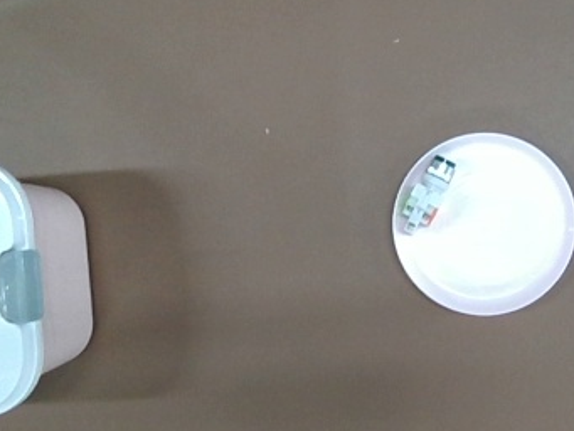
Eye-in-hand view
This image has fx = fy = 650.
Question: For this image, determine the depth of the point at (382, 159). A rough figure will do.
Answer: Depth: 68 cm.

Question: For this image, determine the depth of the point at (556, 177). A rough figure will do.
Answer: Depth: 62 cm.

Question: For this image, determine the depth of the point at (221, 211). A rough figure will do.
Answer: Depth: 73 cm.

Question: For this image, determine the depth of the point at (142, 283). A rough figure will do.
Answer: Depth: 76 cm.

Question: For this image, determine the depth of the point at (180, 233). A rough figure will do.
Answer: Depth: 75 cm.

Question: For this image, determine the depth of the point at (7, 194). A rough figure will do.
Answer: Depth: 63 cm.

